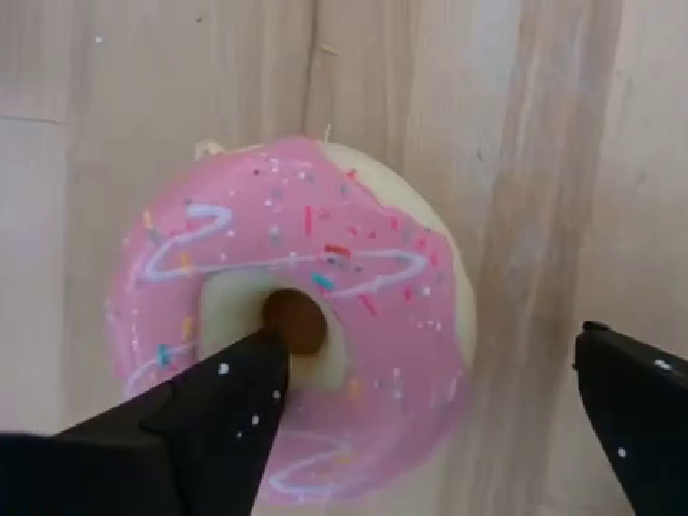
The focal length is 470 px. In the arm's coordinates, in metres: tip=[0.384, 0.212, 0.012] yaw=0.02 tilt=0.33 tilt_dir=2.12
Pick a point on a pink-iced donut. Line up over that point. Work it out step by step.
Pink-iced donut: at (301, 307)
Spot straight below the gripper: (430, 338)
Gap right in the image: about -0.029 m
Gap up in the image: about 0.008 m
Image right, in the arm's axes = (cos(yaw), sin(yaw)) = (cos(0.02), sin(0.02)) = (1.000, 0.020)
Image up, in the arm's axes = (-sin(yaw), cos(yaw)) = (-0.020, 1.000)
Move = gap right * image right + gap up * image up = -0.029 * (1.000, 0.020) + 0.008 * (-0.020, 1.000) = (-0.029, 0.007) m
Target = tip + move = (0.384, 0.212) + (-0.029, 0.007) = (0.355, 0.219) m
Length of the move = sqrt((-0.029)^2 + 0.007^2) = 0.030 m
Lined up before the move (within 0.02 m)? 0.030 >= 0.02, so no
